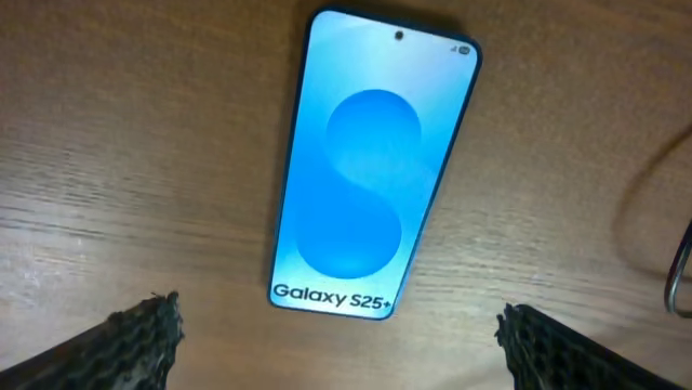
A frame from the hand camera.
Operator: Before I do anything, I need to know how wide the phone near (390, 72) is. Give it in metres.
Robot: 0.074m
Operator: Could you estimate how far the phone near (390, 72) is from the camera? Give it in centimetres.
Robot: 14.9cm
